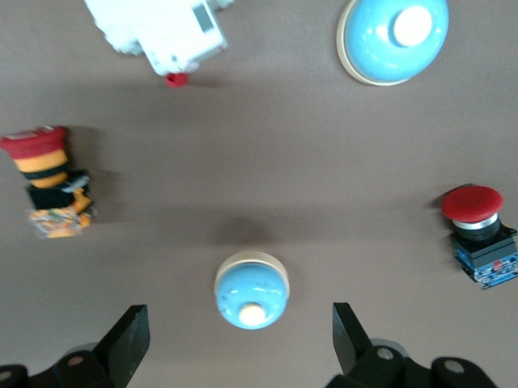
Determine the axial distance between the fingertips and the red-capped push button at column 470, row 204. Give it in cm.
about 6.5 cm
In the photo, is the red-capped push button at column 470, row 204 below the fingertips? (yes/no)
no
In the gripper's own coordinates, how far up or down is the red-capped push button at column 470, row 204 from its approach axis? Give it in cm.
up 4.6 cm
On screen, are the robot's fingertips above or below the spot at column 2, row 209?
below
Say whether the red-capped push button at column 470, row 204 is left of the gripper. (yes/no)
no
